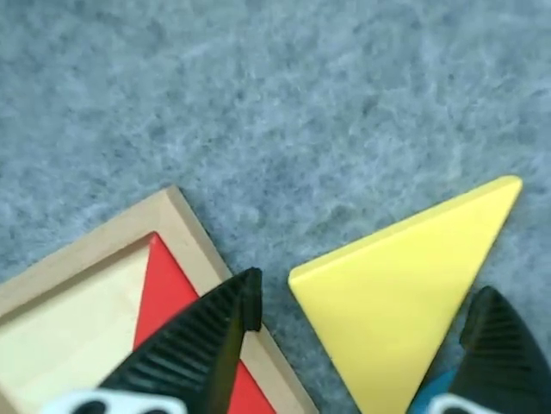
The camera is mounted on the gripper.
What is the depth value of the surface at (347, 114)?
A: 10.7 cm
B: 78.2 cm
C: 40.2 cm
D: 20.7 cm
A
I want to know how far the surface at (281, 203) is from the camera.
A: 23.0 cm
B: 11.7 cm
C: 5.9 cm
B
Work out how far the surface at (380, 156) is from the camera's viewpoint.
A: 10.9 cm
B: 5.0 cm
A
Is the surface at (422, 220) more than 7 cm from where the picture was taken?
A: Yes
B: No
A
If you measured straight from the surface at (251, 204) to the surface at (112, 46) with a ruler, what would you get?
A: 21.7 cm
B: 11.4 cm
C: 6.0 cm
C
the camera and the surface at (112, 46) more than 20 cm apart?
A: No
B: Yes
A
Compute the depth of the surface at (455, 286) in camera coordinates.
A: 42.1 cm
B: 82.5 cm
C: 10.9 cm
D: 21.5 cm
C
